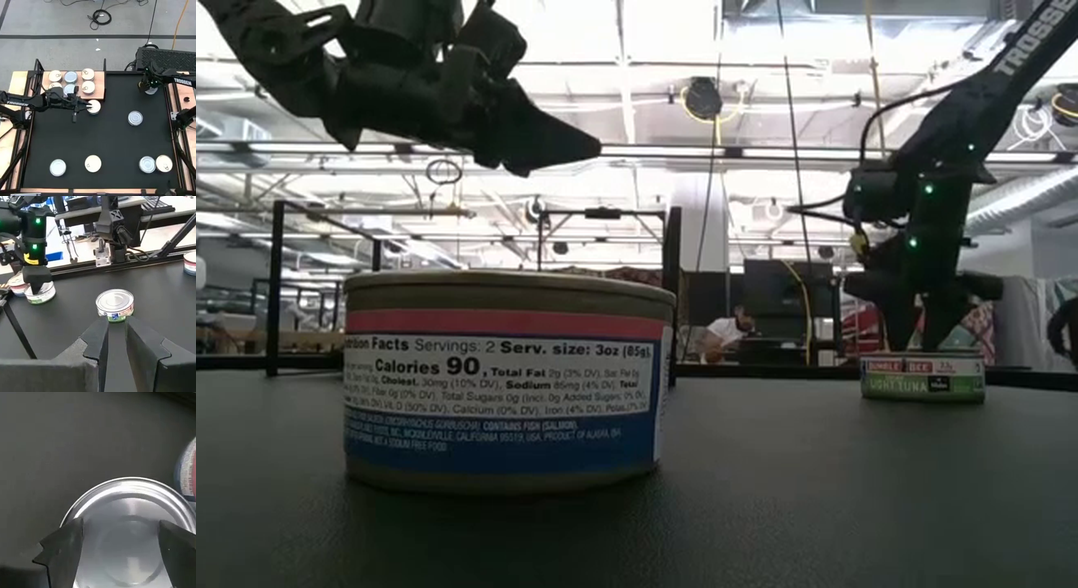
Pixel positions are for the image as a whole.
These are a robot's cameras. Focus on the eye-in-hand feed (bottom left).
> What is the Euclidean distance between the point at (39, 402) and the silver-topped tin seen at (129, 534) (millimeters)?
They're about 100 mm apart.
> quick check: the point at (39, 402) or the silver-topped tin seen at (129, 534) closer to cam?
The silver-topped tin seen at (129, 534), I think.
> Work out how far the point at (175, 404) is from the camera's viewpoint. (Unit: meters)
Estimated at 0.131 m.
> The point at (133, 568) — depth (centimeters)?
10.7 cm or so.
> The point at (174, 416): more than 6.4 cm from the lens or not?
yes
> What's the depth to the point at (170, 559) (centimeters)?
Approximately 8.8 cm.
